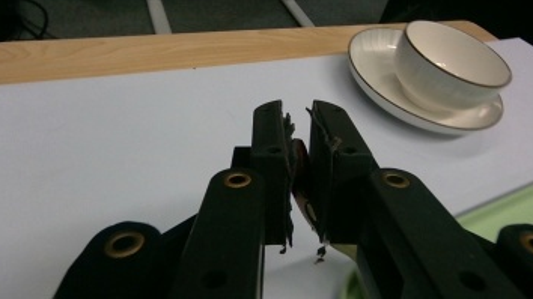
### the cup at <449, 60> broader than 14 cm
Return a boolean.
False

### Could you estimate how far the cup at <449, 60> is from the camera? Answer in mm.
Looks like 377 mm.

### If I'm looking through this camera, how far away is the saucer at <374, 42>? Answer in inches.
I'd say 16.6 in.

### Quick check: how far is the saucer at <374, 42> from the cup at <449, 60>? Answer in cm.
Roughly 9.1 cm.

